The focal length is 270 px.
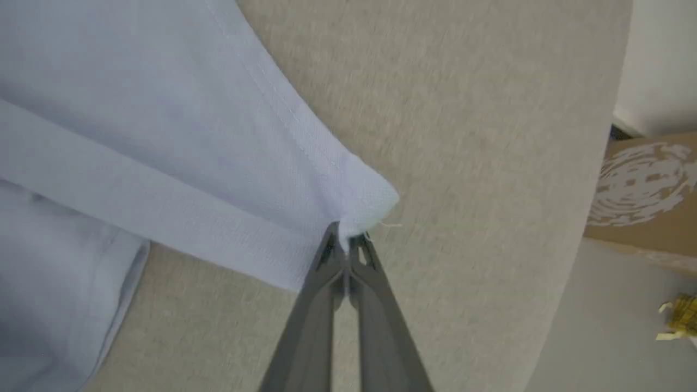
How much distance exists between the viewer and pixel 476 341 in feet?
0.633

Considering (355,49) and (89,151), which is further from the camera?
(355,49)

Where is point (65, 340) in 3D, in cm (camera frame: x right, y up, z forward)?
(-13.8, -7.2, 12.3)

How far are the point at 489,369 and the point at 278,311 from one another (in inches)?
6.38

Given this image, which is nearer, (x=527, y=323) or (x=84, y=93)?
(x=84, y=93)

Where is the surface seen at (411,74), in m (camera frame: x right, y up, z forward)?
(0.043, 0.080, 0.177)

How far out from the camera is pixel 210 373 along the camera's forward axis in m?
0.155

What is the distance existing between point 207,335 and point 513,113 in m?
0.256

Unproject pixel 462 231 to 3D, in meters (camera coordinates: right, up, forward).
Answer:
(0.082, -0.026, 0.189)

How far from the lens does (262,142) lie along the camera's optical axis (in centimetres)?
13.9

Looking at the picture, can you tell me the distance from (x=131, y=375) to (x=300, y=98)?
0.604 ft

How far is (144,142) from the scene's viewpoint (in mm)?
131

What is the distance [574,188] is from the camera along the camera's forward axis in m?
0.208

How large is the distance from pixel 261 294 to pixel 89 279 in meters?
0.083

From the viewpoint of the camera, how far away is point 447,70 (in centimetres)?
18.6

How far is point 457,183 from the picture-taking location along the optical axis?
188 mm

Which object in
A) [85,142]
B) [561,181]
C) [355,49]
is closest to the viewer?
[85,142]

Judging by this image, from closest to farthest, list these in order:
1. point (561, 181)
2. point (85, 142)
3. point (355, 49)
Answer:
1. point (85, 142)
2. point (355, 49)
3. point (561, 181)

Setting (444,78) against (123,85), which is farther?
(444,78)

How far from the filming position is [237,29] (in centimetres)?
13.9

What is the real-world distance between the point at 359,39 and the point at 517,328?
0.236m

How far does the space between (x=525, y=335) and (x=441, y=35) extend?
232 millimetres

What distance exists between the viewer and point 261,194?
0.131 m
